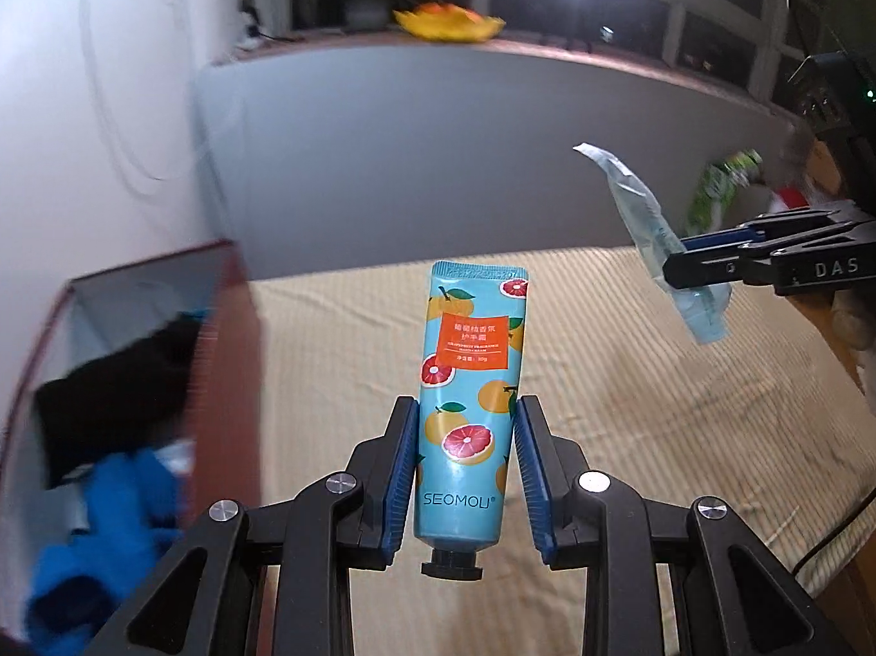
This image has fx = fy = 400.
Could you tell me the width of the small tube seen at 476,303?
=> 2.8 cm
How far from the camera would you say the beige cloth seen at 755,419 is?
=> 28.2 cm
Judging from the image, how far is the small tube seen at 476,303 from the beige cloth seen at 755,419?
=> 31.6 cm
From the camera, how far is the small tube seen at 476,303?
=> 13.8 cm
